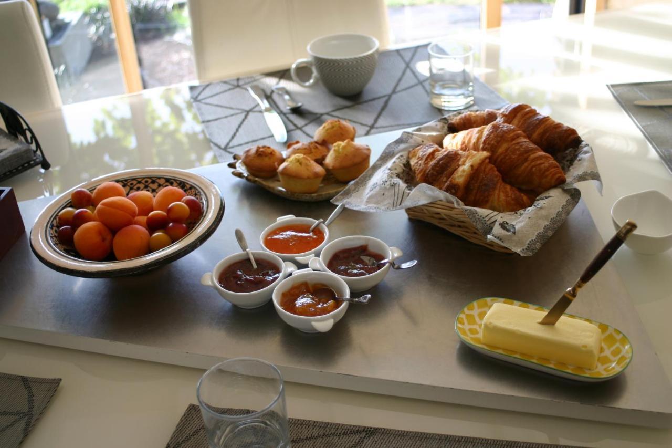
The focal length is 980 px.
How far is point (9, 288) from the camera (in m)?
1.10
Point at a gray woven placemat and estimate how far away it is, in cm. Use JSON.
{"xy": [319, 104], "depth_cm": 145.6}
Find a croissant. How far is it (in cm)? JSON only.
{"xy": [466, 178], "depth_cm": 107.2}
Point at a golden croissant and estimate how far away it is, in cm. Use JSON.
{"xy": [511, 155], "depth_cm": 110.4}
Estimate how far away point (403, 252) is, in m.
1.11
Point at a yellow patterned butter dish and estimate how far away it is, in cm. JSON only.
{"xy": [605, 359], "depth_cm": 93.9}
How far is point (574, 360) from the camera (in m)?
0.93
